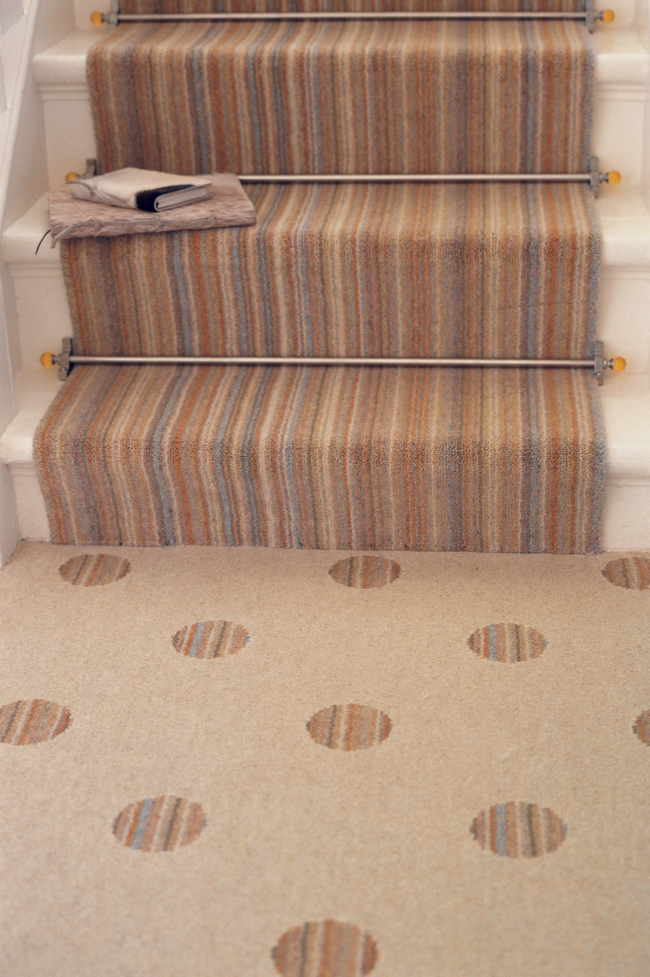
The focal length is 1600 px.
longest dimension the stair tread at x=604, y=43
84cm
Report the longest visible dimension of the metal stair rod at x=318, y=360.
77cm
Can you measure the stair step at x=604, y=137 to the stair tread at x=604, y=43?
14cm
